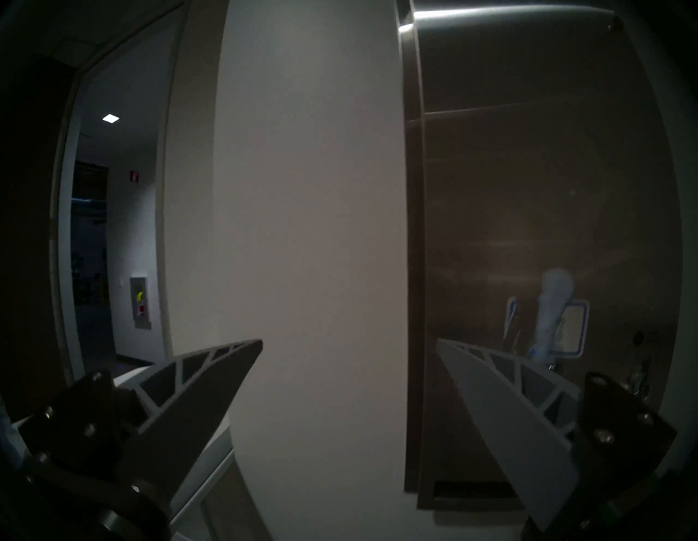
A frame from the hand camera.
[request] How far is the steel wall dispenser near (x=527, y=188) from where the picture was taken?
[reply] 23.3 centimetres
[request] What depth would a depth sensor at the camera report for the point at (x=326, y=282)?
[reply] 34.5 centimetres
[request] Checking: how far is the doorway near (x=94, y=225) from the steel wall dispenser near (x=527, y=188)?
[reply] 451.9 centimetres
